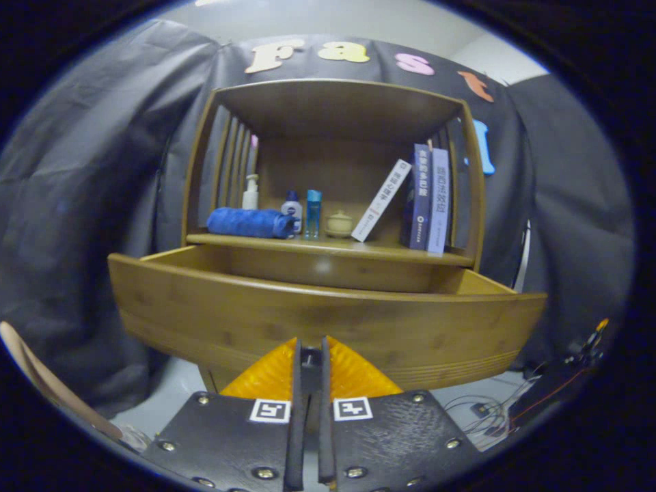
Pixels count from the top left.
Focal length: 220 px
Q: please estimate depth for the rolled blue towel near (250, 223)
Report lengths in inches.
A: 16.2 inches
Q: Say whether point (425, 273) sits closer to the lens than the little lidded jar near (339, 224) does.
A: yes
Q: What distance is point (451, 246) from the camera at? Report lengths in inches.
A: 17.0 inches
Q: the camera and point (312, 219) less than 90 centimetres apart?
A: yes
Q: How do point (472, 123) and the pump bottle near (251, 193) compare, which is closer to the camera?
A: point (472, 123)
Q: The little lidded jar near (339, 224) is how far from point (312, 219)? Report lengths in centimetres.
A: 8.3 centimetres
